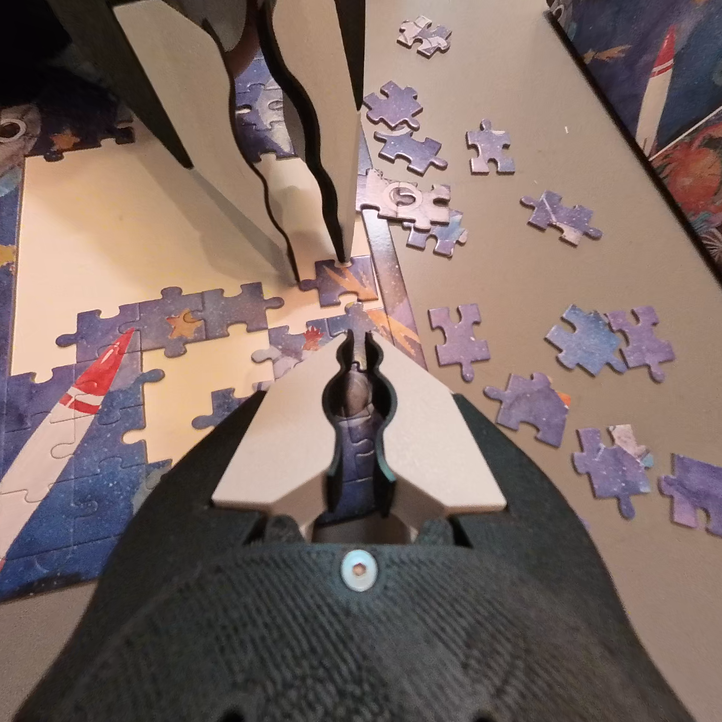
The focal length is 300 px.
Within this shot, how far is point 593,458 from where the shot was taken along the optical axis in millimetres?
147

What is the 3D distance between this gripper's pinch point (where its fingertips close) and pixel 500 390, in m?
0.077

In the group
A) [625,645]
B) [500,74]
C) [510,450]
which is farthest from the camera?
[500,74]

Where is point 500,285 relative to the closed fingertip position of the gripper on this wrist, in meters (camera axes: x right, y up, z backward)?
(0.079, 0.028, -0.018)

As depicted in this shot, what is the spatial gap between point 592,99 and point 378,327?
22.4 cm

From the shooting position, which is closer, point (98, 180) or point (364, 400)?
point (364, 400)

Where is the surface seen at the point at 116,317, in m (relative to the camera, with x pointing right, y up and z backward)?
(-0.127, 0.023, -0.157)

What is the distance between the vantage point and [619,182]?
0.190m

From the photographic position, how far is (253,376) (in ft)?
0.500

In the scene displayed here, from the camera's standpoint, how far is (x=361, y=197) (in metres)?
0.180

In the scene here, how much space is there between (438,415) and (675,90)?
25.2cm

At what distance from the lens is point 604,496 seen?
0.142 metres

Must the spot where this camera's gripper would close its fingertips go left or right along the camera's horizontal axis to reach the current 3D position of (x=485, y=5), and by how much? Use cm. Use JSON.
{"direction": "right", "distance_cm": 9.4}

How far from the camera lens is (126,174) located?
0.179 m

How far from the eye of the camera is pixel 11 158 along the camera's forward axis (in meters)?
0.179

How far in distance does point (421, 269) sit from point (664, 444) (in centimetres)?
15.1

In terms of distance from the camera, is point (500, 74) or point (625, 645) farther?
point (500, 74)

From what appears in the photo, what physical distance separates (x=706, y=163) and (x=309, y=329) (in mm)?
241

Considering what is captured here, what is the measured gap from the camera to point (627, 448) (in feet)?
0.487

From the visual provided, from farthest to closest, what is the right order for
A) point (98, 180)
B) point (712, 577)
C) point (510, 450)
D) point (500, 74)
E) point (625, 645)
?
point (500, 74)
point (98, 180)
point (712, 577)
point (510, 450)
point (625, 645)

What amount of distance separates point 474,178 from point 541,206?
0.144 ft

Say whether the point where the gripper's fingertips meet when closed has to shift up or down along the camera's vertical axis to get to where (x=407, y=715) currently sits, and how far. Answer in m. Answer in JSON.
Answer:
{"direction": "down", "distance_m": 0.058}

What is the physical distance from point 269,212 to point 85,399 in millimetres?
126

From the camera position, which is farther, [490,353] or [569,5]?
[569,5]

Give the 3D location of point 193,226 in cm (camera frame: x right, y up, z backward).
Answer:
(-9.5, 7.7, -17.2)

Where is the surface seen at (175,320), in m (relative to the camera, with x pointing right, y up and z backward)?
(-0.096, 0.021, -0.157)

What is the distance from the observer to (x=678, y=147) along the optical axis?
17.8 centimetres
